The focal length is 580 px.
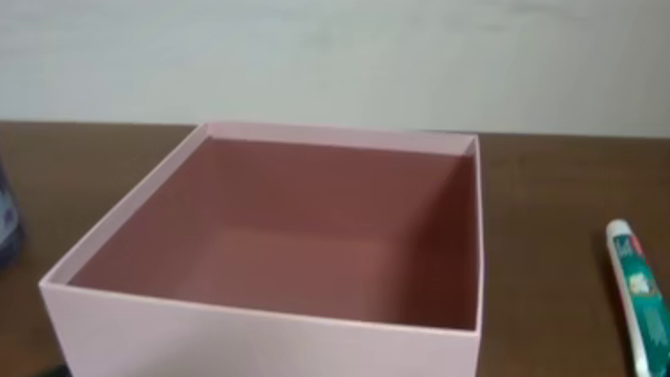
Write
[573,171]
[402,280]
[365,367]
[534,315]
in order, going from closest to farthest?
[365,367] → [534,315] → [402,280] → [573,171]

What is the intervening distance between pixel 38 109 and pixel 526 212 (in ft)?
1.826

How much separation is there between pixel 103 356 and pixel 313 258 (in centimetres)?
18.0

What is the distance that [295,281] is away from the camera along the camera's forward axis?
401 millimetres

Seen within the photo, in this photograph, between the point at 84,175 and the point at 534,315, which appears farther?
the point at 84,175

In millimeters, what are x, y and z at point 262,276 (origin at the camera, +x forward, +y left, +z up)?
(408, 51, -62)

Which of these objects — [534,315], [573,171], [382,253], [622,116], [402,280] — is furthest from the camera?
[622,116]

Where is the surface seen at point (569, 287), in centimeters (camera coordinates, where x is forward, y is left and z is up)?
(38.8, -16.1, -6.7)

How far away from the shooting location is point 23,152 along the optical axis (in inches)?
23.86

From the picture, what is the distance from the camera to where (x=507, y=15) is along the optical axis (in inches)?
21.92

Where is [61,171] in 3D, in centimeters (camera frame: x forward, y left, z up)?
(56.6, 26.4, 1.6)

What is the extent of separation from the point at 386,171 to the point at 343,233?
0.067m

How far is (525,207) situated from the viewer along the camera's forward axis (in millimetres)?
483

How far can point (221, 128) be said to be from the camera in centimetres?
41.2

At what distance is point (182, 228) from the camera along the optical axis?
385 millimetres

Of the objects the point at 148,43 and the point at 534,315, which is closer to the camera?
the point at 534,315

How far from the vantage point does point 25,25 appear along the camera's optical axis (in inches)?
24.75

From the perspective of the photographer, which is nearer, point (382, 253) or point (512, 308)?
point (512, 308)

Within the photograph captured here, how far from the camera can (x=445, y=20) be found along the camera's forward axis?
56.8 centimetres

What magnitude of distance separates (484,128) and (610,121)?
0.432 ft

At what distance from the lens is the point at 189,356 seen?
0.256 metres

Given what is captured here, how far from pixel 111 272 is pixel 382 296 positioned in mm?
172

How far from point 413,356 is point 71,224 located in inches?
13.96
